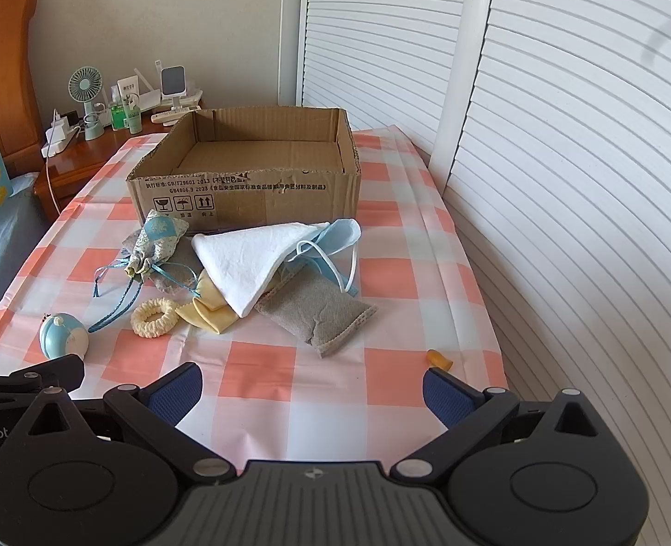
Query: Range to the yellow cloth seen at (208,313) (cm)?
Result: 27.9 centimetres
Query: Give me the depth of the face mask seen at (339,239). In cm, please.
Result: 28.5 centimetres
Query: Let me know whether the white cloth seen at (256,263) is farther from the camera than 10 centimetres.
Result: yes
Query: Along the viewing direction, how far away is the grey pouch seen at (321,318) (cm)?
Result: 28.5 centimetres
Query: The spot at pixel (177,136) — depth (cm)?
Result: 44.3 centimetres
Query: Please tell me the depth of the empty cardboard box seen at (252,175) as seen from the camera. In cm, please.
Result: 32.8 centimetres
